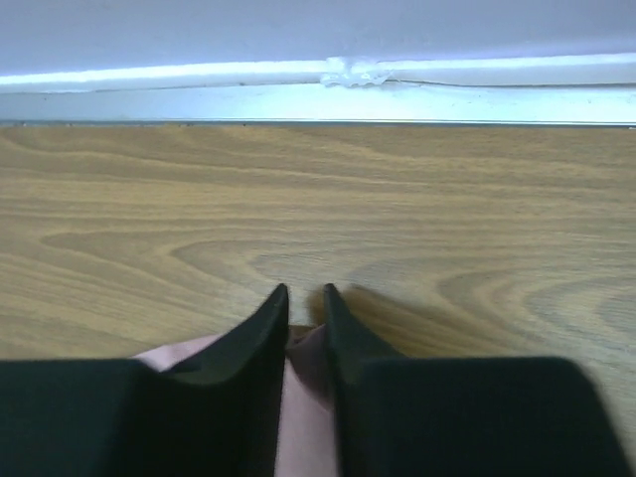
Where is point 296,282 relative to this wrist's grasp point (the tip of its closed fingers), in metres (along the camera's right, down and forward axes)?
(-0.004, -0.002, 0.016)

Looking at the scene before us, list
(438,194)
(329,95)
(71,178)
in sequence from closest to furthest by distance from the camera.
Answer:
(438,194), (329,95), (71,178)

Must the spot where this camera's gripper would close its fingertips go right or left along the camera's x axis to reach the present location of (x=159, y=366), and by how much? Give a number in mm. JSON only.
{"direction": "left", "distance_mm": 67}

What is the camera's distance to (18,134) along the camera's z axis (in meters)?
0.255

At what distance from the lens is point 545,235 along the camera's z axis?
13.6cm

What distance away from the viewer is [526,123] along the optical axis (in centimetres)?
14.5

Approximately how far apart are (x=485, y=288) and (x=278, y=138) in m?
0.111

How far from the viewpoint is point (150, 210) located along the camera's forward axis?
202 millimetres

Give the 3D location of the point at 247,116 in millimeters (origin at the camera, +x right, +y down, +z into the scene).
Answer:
(-36, -61, 192)

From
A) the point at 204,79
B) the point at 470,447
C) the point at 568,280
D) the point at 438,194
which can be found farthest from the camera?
the point at 204,79

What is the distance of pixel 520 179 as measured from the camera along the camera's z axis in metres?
0.142

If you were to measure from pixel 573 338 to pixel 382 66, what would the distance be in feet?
0.430

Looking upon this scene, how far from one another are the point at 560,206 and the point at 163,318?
0.175 metres

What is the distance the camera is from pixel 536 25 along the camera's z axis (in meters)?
0.145

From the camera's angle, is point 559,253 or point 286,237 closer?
point 559,253

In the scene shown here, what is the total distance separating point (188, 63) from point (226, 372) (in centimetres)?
20.0

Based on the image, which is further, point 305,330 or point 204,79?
point 204,79

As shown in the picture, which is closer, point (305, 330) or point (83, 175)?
point (305, 330)

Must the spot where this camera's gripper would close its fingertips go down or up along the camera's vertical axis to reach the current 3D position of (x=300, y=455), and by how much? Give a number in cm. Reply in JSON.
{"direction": "down", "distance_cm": 6.2}

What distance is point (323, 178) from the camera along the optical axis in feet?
0.557

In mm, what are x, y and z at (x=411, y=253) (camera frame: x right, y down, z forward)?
(35, 5, 151)

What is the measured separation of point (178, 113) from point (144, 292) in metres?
0.096

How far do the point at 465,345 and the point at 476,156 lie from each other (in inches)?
2.78

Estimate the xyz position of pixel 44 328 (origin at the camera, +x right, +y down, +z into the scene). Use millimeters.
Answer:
(-154, 49, 214)

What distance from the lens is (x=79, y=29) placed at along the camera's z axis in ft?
0.690

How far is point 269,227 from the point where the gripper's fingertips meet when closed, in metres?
0.040

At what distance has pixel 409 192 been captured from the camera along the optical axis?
15.5cm
